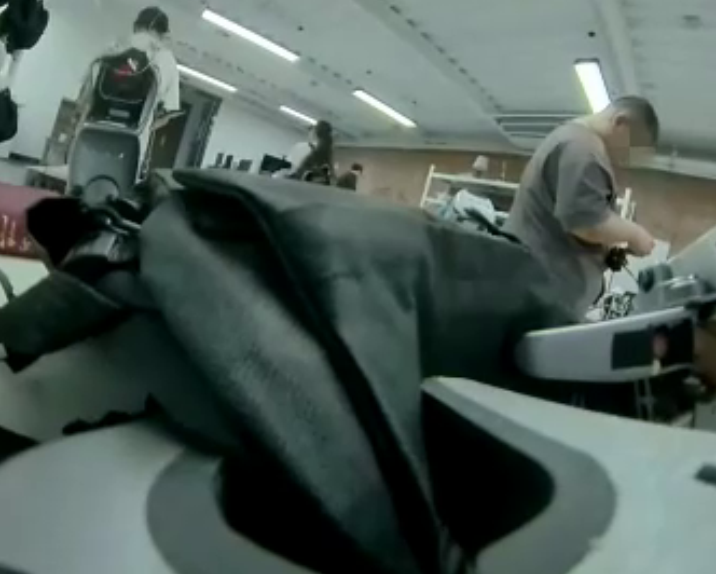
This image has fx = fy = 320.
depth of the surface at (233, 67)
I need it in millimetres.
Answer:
roughly 4417 millimetres
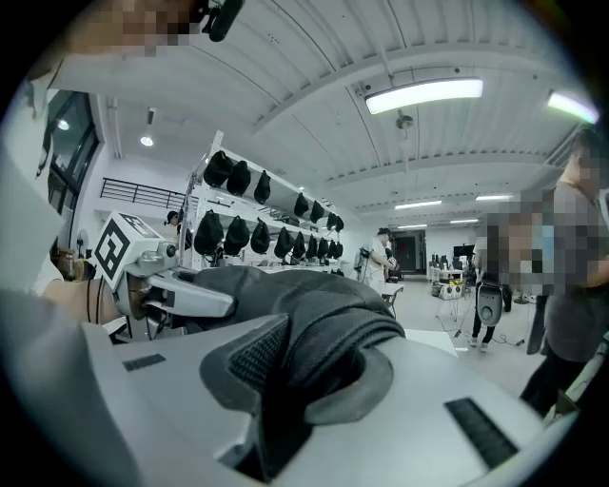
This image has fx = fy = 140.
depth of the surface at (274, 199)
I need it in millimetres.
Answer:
roughly 1654 millimetres
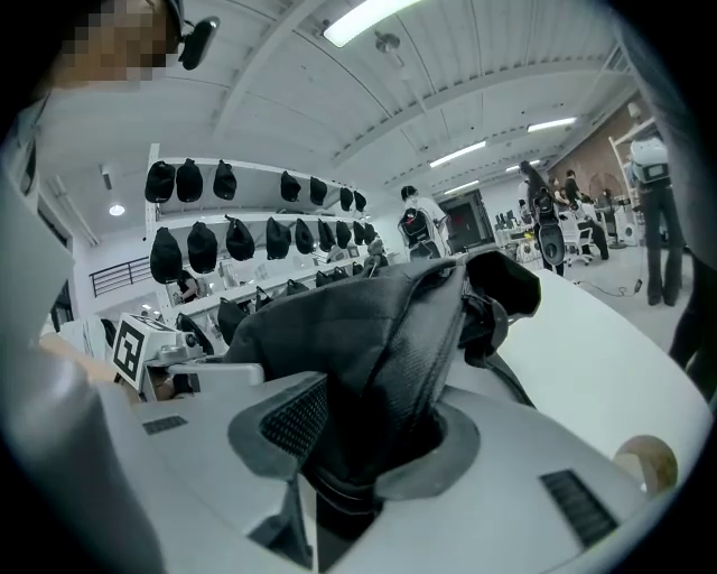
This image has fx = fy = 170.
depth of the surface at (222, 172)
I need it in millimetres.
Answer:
roughly 690 millimetres
